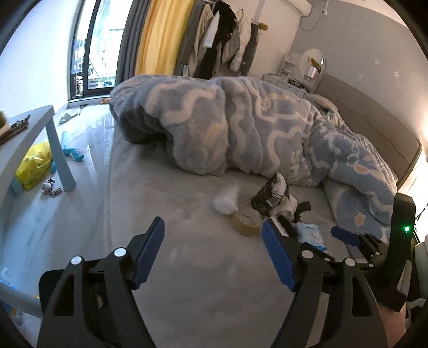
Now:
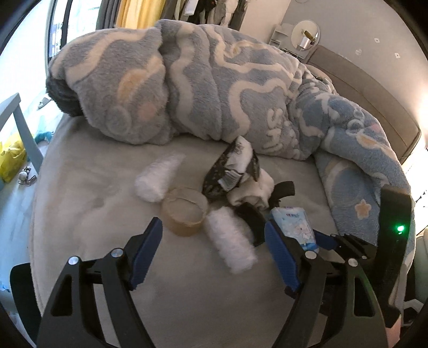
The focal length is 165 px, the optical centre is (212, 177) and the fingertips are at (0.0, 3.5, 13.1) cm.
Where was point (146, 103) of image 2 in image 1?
[218, 147]
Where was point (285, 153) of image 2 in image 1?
[301, 182]
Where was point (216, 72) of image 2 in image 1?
[257, 124]
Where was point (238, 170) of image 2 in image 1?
[279, 194]
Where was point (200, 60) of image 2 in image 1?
[249, 116]
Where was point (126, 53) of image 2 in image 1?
[209, 110]
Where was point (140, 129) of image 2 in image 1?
[209, 164]
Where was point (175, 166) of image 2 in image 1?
[239, 191]
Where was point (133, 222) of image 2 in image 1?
[215, 227]
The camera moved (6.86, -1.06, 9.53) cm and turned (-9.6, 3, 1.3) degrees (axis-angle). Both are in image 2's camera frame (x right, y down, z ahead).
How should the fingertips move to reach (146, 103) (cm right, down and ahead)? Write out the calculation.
Match in image 1: (218, 147)
Lens distortion: too large to triangulate
Depth ≈ 15.9 cm
Right of the camera ≈ -7.4 cm
Down from the camera ≈ -8.1 cm
Offset = (right, down, depth) - fingertips = (-7.4, -8.1, 15.9) - (0.0, 3.5, 13.1) = (-7.4, -11.6, 2.8) cm
Between the fingers? no
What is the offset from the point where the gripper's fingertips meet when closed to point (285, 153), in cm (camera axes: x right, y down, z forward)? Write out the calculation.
Match in image 1: (301, 182)
Lens distortion: too large to triangulate
Depth ≈ 30.4 cm
Right of the camera ≈ 14.6 cm
Down from the camera ≈ -4.8 cm
Offset = (right, down, depth) - fingertips = (14.6, -4.8, 30.4) - (0.0, 3.5, 13.1) = (14.6, -8.3, 17.3) cm
Between the fingers? no
